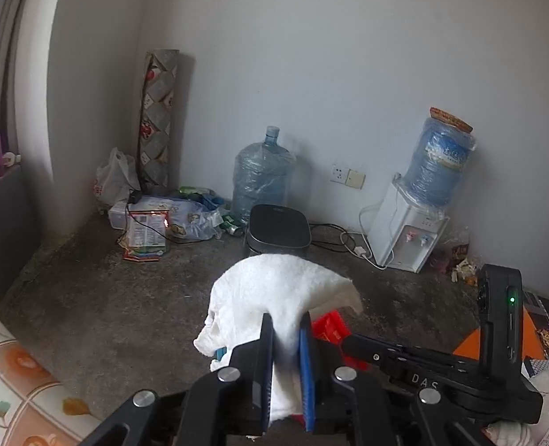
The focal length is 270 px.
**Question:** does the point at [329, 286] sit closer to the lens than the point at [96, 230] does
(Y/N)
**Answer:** Y

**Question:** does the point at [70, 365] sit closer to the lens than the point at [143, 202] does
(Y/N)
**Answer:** Y

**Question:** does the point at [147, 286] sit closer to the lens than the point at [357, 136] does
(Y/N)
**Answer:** Y

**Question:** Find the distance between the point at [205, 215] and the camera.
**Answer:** 47 inches

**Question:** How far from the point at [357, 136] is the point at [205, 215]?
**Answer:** 32 inches

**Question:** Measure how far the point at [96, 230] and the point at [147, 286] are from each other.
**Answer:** 18 inches

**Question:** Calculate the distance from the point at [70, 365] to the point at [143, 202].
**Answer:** 31 inches

